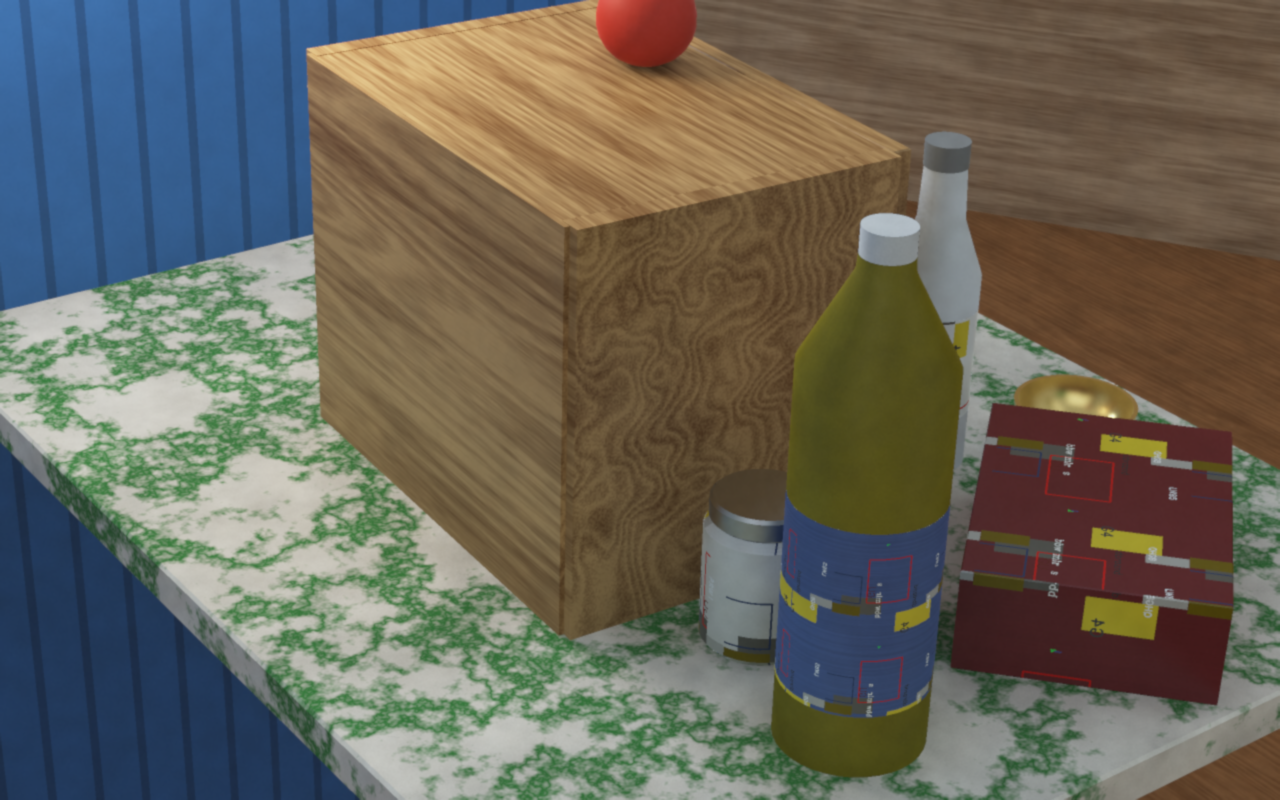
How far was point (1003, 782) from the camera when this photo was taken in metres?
1.308

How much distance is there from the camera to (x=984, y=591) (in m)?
1.377

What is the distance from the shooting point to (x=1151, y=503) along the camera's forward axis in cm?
145.1

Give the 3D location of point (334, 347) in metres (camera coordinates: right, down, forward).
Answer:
(-0.207, -0.036, 1.615)

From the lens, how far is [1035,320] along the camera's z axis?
3.618 metres

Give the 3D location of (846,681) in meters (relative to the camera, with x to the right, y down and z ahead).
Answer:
(0.111, 0.151, 1.279)

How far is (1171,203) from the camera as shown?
12.687 feet

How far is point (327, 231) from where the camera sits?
1.580 metres

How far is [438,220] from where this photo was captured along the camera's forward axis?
56.45 inches

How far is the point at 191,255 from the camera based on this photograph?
1883 millimetres

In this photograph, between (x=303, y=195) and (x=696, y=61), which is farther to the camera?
(x=303, y=195)

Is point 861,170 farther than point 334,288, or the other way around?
point 334,288

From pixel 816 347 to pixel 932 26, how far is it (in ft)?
9.018

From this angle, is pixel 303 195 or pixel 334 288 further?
pixel 303 195

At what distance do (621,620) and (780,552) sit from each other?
12.8cm

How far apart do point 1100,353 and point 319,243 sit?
2126mm

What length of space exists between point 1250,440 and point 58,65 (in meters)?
2.022
